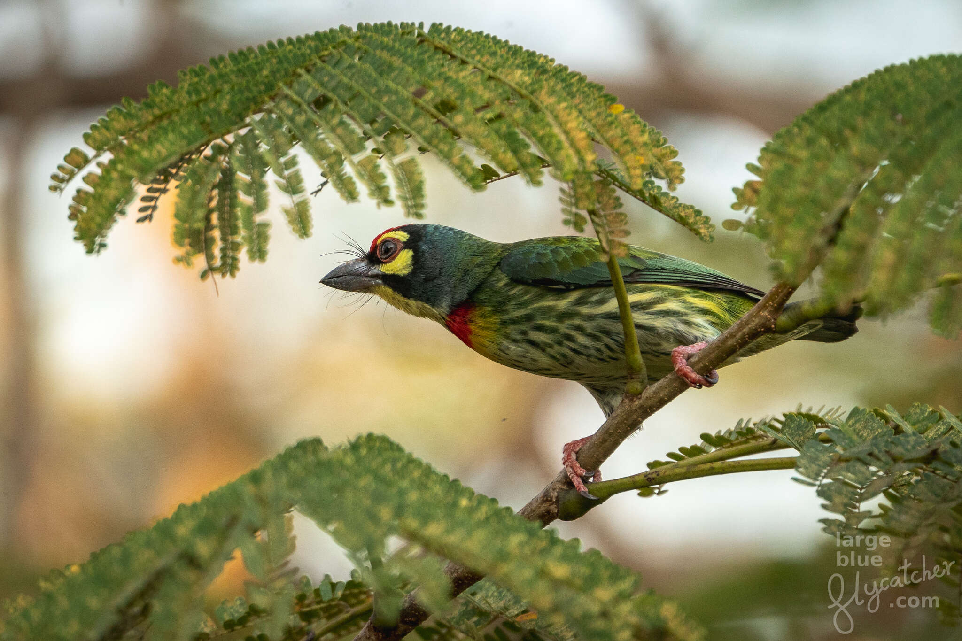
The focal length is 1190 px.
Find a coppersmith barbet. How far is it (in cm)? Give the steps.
Pixel: (564, 305)
Endpoints: (333, 271), (852, 333)
Span in the image = √((852 - 333)² + (333 - 271)²) = 523 px
Real span ≈ 15.6 cm
Depth = focal length · real span / span in the image = 1190 · 15.6 / 523 = 35.5 cm
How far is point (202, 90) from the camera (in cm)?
20.9
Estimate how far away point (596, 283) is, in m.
0.346
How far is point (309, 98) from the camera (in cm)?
20.6
